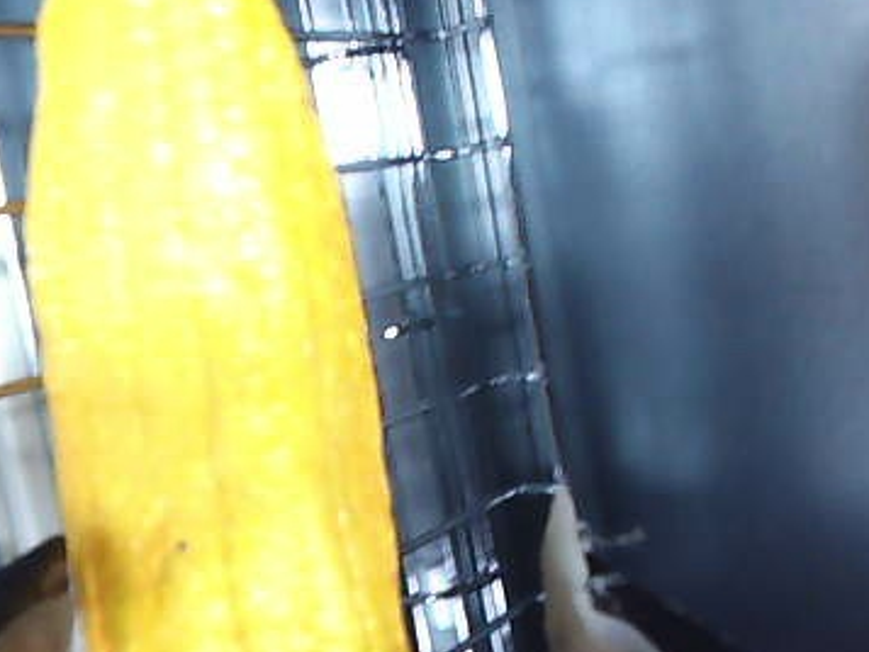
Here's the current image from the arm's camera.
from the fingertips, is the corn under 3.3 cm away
yep
